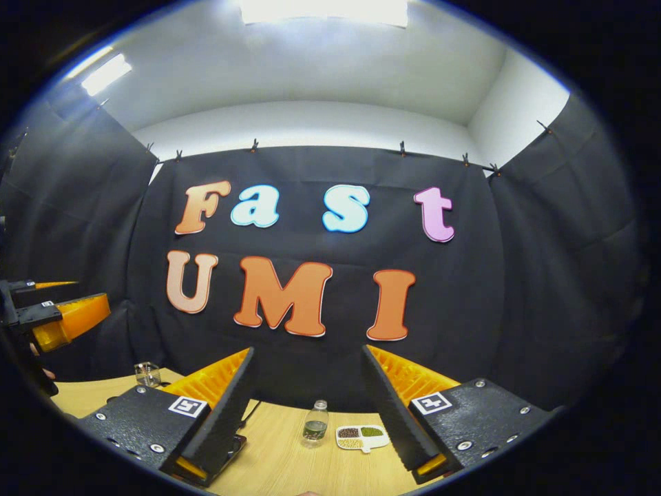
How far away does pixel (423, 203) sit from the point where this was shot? About 87.4 cm from the camera.
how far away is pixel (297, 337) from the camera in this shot Looks like 73.2 cm.
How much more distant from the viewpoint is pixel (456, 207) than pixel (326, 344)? About 15.4 cm.
